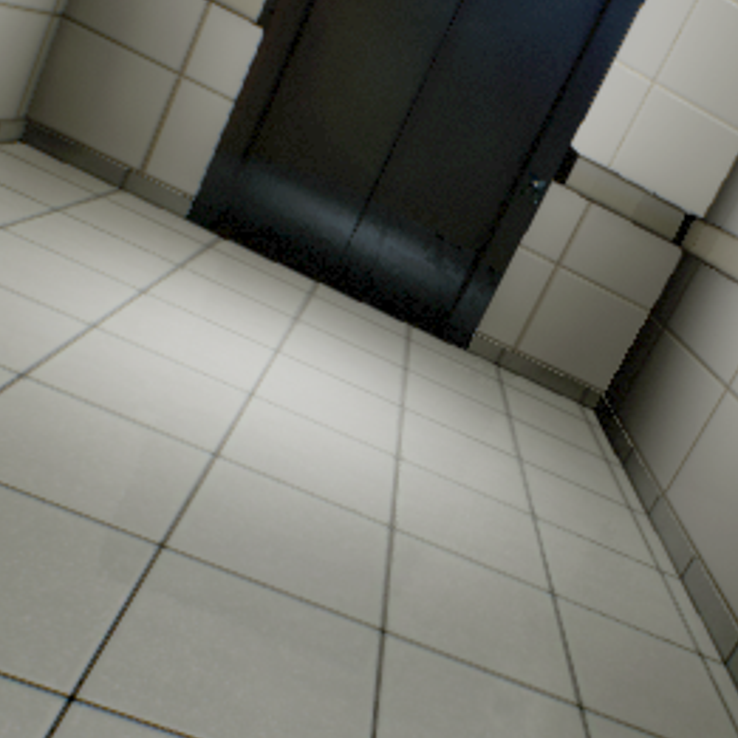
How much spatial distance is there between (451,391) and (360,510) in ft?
4.85

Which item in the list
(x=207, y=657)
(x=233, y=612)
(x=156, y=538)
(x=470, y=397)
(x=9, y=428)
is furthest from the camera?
(x=470, y=397)

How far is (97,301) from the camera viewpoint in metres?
3.11

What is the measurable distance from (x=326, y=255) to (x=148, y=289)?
1450 millimetres

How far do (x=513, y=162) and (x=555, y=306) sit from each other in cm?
76

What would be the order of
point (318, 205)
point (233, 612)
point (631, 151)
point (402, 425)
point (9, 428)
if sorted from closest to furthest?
point (233, 612), point (9, 428), point (402, 425), point (631, 151), point (318, 205)

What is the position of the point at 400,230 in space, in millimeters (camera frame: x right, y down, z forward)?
(193, -704, 4662)

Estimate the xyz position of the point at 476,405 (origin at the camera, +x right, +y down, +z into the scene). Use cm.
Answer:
(49, 16, 387)

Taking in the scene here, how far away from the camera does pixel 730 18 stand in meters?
4.13

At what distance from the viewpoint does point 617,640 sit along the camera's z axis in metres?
2.41

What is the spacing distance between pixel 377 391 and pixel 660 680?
1569 millimetres

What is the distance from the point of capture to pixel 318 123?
4.54 metres

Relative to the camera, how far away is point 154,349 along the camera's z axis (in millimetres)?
2937

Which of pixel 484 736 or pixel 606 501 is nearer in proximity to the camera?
pixel 484 736

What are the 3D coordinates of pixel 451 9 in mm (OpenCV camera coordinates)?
(421, -1712, 4333)

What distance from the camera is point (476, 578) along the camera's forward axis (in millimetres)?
2413

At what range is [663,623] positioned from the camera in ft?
8.64

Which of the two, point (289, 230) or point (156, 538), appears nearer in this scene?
point (156, 538)

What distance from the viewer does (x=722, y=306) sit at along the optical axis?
3.70 m

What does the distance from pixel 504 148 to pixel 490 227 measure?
402 mm

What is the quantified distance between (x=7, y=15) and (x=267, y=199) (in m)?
1.32

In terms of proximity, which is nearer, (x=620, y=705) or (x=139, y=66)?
(x=620, y=705)

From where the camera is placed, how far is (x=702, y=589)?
9.34ft
